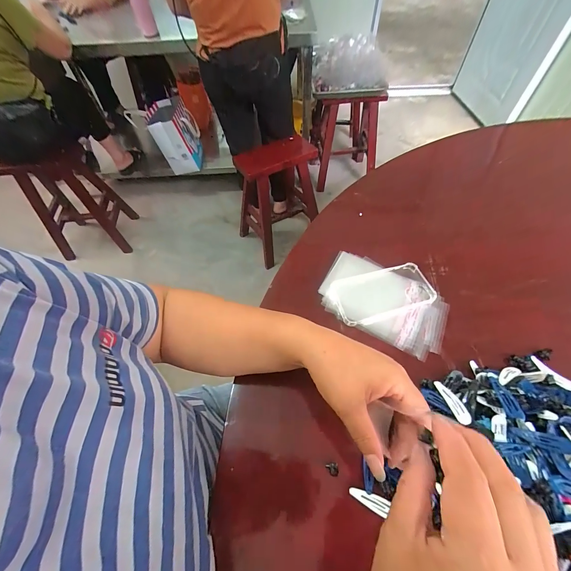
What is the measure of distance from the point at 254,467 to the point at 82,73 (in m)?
2.486

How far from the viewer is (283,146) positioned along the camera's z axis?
4.091 ft

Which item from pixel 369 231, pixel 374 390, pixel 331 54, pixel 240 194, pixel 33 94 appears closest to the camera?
pixel 374 390

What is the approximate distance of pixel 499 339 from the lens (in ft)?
1.136

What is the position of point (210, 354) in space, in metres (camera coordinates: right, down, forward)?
(-0.086, 0.079, 0.319)

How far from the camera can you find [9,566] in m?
0.126

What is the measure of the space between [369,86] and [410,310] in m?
1.487

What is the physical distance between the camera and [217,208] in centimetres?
180.5

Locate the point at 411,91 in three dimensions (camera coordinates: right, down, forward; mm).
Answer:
(1006, -1549, 2223)

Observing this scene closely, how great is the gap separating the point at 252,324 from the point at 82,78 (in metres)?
2.474

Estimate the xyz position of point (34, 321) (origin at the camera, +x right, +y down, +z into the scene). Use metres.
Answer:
(-0.173, 0.025, 0.191)

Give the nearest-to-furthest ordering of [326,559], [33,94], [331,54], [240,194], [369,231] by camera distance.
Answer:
[326,559], [369,231], [33,94], [331,54], [240,194]

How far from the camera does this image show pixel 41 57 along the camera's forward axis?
140.5cm

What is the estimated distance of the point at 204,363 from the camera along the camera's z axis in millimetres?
325

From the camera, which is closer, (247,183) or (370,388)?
(370,388)

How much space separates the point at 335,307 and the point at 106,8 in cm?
233.1

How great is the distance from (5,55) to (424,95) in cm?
252.1

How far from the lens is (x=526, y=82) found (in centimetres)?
183.6

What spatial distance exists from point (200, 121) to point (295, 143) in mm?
1021

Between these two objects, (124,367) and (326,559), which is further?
(326,559)

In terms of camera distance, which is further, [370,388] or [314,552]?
[314,552]

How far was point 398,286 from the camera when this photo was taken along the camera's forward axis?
389mm

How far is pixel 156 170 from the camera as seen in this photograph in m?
1.832
